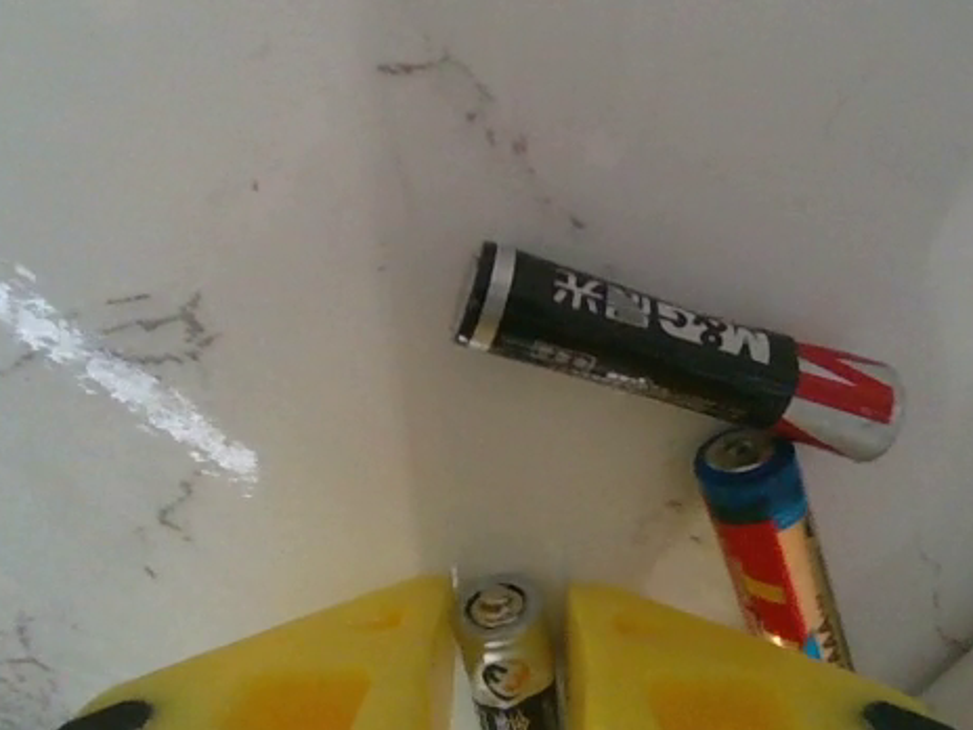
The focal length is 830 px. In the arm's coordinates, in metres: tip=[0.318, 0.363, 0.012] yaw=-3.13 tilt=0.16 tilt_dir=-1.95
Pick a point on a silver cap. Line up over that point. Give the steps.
Silver cap: at (510, 689)
Spot straight below the gripper: (510, 619)
Offset right in the picture ~ -0.001 m
Offset up in the picture ~ -0.005 m
Picture right, in the arm's axes = (cos(yaw), sin(yaw)) = (cos(-3.13), sin(-3.13)) = (-1.000, -0.012)
Picture up, in the arm's axes = (-sin(yaw), cos(yaw)) = (0.012, -1.000)
Move = offset right * picture right + offset up * picture up = -0.001 * (-1.000, -0.012) + (-0.005) * (0.012, -1.000) = (0.001, 0.005) m
Goal = tip + move = (0.318, 0.363) + (0.001, 0.005) = (0.319, 0.368) m
Distance to move = sqrt(0.001**2 + 0.005**2) = 0.005 m
Lined up before moving (within 0.02 m)? 0.005 < 0.02, so yes
